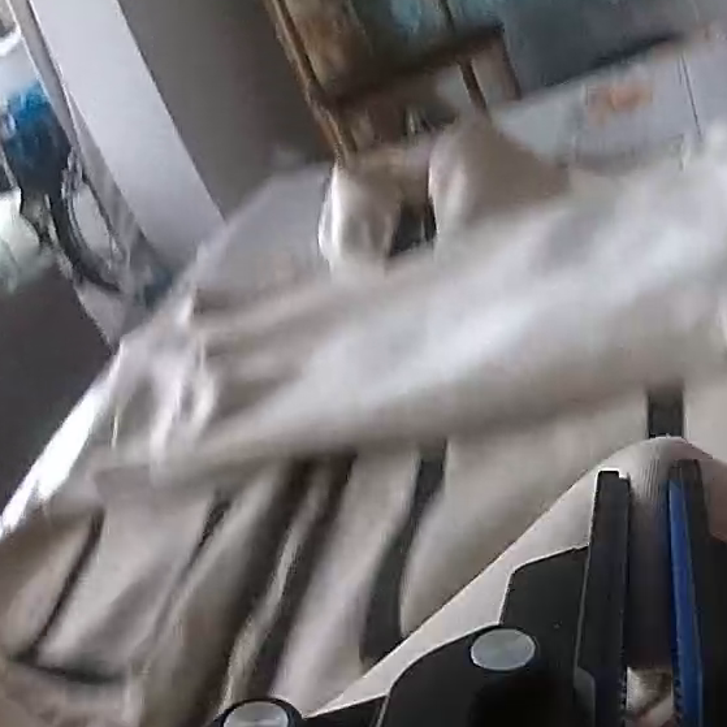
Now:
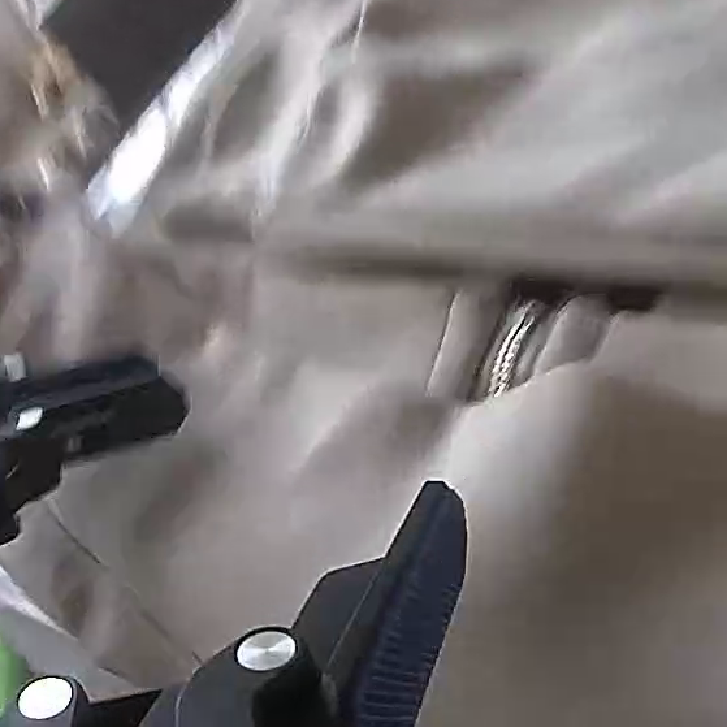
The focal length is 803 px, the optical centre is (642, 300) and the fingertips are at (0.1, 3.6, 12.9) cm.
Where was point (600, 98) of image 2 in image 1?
[335, 372]
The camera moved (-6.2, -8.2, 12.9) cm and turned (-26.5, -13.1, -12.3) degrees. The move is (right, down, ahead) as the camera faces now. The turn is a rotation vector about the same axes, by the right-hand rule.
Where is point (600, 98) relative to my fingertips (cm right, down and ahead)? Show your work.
Match in image 1: (335, 372)
Lens distortion: too large to triangulate
Depth by eye ≈ 23.8 cm
Right of the camera = (x - centre x) × depth / focal length = (600 - 642) × 23.8 / 803 = -1.2 cm
Down from the camera = (y - centre y) × depth / focal length = (98 - 300) × 23.8 / 803 = -6.0 cm
Offset = (right, down, depth) - fingertips = (-1.2, -6.0, 23.8) - (0.1, 3.6, 12.9) = (-1.3, -9.6, 10.9) cm
Between the fingers? no
